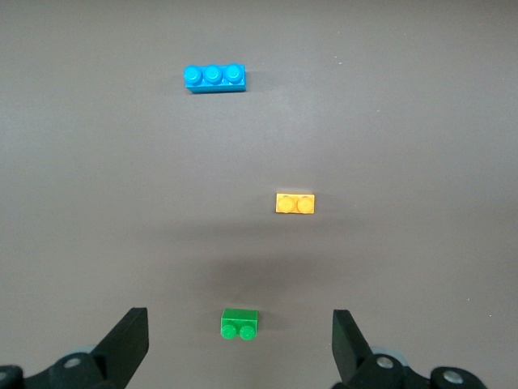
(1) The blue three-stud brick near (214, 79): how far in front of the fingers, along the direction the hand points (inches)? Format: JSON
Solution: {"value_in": 13.4}
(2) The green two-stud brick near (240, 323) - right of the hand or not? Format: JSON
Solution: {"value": false}
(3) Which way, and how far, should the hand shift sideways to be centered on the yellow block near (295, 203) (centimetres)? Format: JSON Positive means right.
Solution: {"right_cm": 6.5}
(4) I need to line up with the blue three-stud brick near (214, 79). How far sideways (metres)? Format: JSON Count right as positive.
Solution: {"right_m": -0.062}
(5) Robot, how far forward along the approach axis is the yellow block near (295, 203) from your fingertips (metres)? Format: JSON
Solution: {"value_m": 0.350}
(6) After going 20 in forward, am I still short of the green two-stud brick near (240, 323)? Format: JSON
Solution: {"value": false}
